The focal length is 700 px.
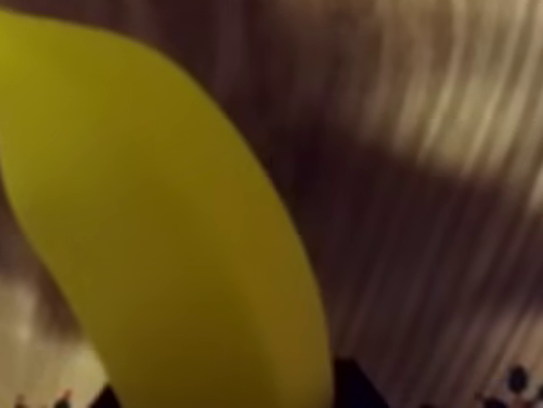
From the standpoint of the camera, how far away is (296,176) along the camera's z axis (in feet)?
0.46

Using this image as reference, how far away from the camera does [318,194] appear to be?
14.1cm

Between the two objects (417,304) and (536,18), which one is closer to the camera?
(536,18)

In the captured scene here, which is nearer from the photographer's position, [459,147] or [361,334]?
[459,147]

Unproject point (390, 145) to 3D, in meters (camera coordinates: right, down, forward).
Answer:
(0.023, -0.011, 0.134)

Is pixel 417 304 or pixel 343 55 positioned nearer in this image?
pixel 343 55

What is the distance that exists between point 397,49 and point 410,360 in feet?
0.23

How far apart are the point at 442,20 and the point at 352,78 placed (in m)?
0.02

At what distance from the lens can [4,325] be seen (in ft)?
0.53

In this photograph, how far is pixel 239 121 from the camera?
0.14 m

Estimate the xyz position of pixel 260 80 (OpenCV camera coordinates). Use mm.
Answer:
(-2, -23, 132)

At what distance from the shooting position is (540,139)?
13.1cm

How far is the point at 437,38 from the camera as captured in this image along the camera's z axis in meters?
0.12

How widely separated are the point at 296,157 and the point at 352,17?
30mm

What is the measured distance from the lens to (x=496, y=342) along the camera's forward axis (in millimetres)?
149

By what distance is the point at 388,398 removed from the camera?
0.520ft

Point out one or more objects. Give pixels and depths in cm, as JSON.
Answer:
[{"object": "board", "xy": [506, 89], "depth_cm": 12.6}, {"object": "banana", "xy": [161, 269], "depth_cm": 9.3}]

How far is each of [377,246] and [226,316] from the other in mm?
58
